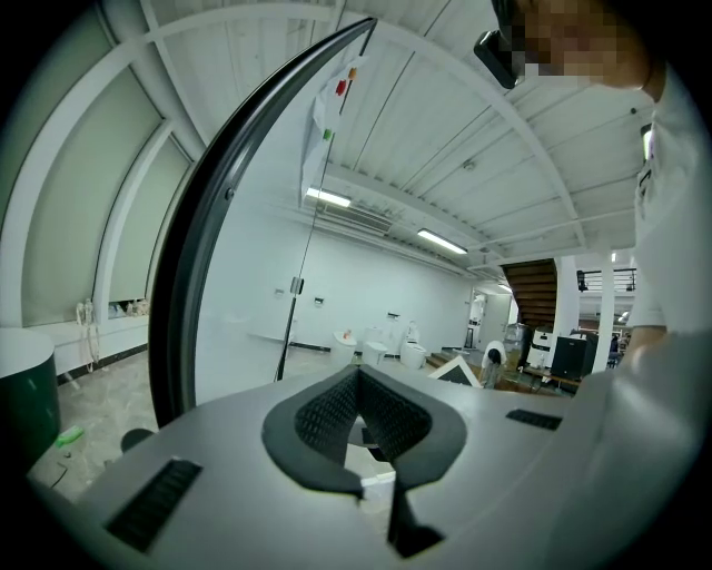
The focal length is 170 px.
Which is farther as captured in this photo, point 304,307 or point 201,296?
point 304,307

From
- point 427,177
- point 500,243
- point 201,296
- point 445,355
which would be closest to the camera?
point 201,296

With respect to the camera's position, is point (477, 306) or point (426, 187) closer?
point (426, 187)

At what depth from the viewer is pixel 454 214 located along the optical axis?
2.46m

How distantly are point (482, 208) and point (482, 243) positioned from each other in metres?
0.86

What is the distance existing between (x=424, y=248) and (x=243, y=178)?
4.13 metres

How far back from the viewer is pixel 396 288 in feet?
12.03

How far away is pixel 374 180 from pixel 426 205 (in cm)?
90.1

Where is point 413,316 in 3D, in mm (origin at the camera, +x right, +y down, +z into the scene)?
(1320, 764, 3742)

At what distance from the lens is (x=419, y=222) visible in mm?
2938

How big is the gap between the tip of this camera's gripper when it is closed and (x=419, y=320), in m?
4.05

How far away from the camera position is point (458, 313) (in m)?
4.08

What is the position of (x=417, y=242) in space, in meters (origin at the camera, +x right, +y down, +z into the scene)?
(1.388, -0.946, 3.612)

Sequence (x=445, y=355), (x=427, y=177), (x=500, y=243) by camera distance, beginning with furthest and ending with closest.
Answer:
(x=445, y=355)
(x=500, y=243)
(x=427, y=177)

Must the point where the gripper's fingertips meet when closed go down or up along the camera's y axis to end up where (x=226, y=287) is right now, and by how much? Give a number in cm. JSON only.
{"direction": "up", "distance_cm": 5.1}

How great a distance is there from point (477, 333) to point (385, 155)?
495.6 cm

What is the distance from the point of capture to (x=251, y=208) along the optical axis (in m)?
0.09

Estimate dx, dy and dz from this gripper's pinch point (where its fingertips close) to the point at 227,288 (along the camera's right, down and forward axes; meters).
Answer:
(-0.088, -0.050, -0.021)

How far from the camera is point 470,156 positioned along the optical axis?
1.36 meters

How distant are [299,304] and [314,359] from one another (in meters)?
1.08

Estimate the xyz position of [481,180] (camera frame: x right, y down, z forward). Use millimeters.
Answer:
(1560, -1291, 1618)

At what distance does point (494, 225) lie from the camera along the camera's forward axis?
235.9 cm

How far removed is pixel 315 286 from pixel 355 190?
1909 mm

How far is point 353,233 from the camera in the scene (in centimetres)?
321.5

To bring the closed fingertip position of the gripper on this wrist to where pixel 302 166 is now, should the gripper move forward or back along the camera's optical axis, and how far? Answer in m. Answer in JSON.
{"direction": "forward", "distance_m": 0.083}

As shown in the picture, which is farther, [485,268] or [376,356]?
[485,268]

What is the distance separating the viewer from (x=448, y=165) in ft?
5.18
